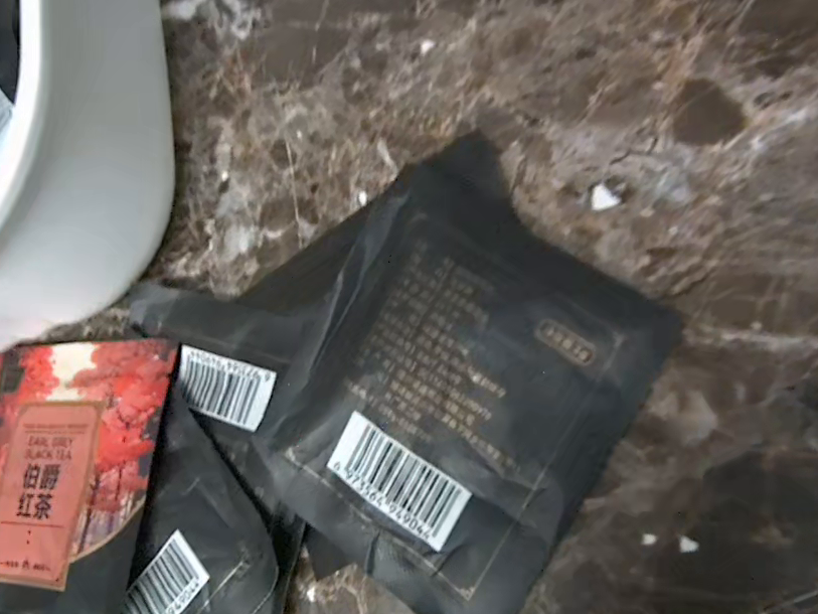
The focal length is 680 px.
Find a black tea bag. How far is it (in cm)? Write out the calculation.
Pixel: (471, 374)
Edge pixels: (356, 560), (544, 243)
Span in the image = √((544 - 356)² + (560 - 243)²) = 369 px
True span ≈ 8.7 cm
Distance from the camera = focal length × true span / span in the image = 680 × 8.7 / 369 = 16.0 cm
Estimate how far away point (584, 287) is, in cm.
16.0
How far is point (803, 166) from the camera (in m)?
0.154
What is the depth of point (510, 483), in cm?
16.2
